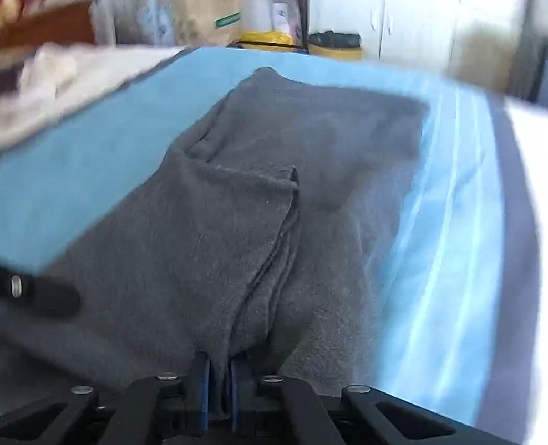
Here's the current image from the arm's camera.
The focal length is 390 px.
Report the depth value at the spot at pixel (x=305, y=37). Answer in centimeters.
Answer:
173.7 centimeters
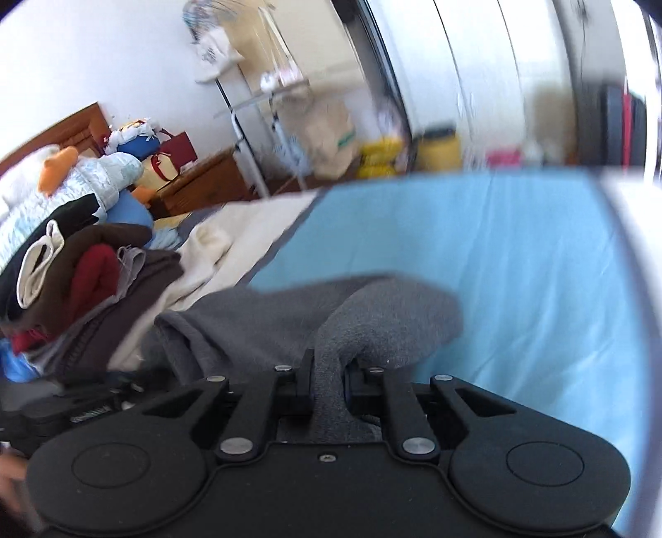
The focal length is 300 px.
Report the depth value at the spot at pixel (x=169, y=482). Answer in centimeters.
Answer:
4.2 centimeters
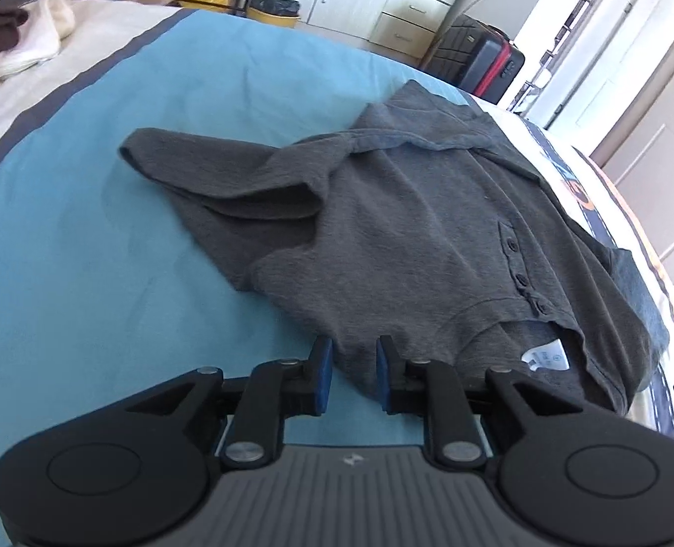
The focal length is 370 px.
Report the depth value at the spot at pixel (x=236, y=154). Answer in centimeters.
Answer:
23.3 centimeters
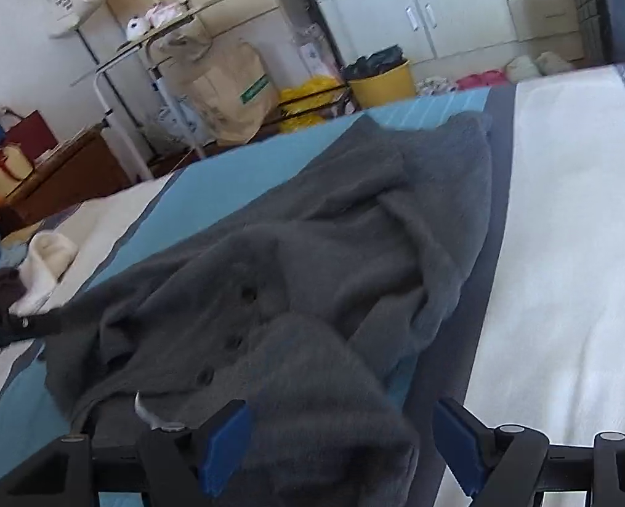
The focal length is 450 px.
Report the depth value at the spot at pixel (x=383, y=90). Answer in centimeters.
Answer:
146.2 centimeters
